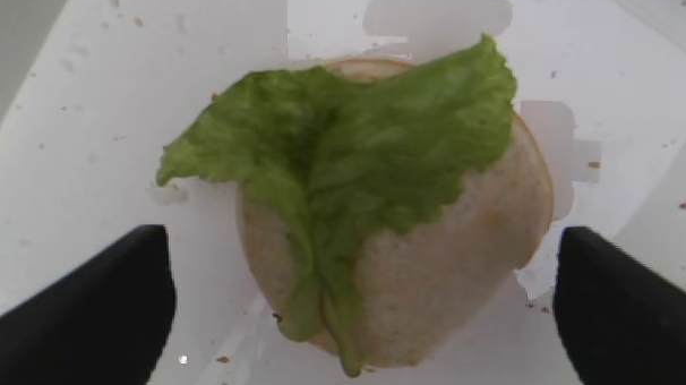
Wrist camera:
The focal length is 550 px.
alignment offset from the gripper axis to the lettuce at (351, 159)	left 0.1 in, then up 0.6 in
fingertip plane to the lettuce at (351, 159)	0.8 in
